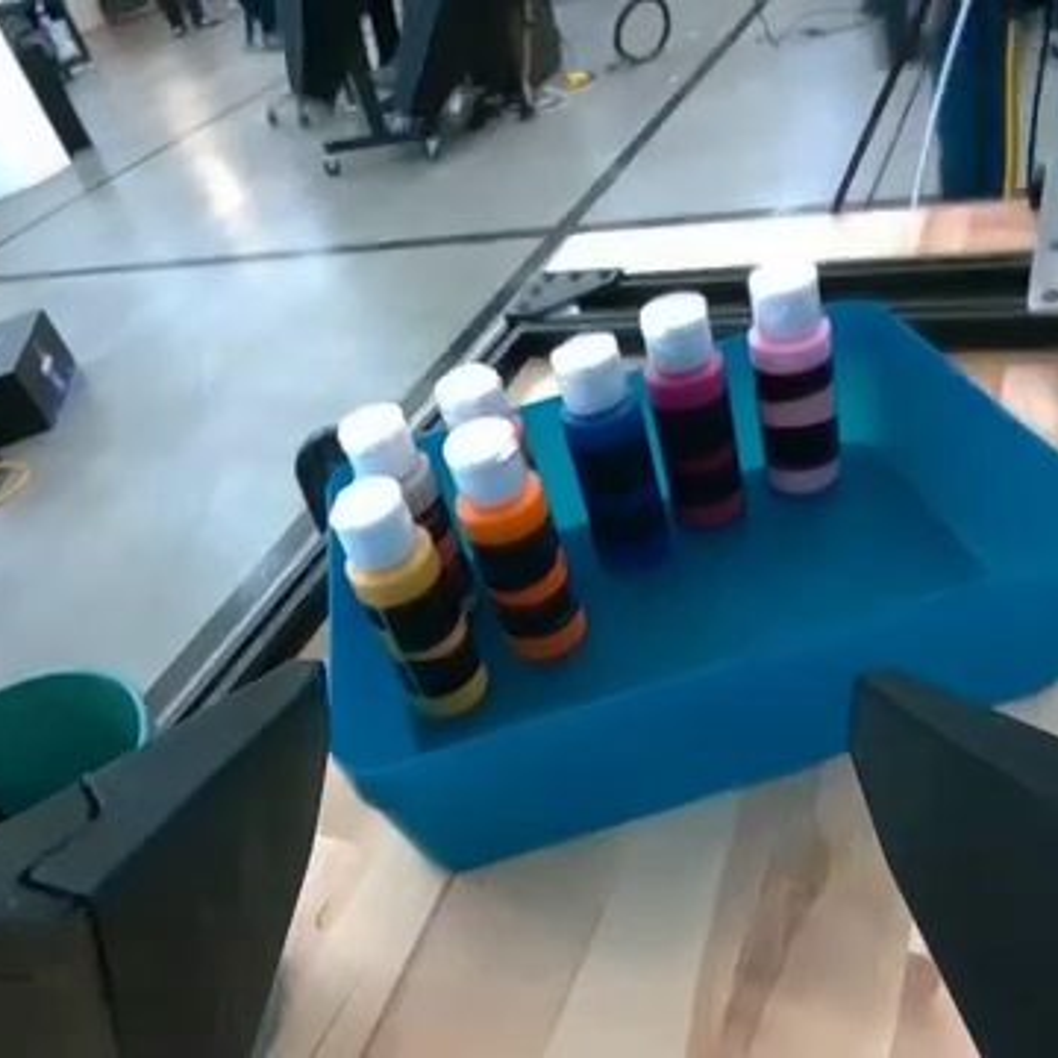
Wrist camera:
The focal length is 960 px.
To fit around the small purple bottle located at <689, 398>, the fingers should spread 3 centimetres.
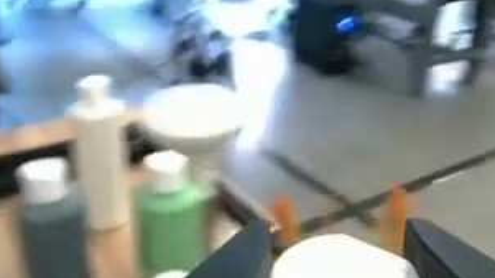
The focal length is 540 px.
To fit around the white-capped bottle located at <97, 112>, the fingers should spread 5 centimetres.
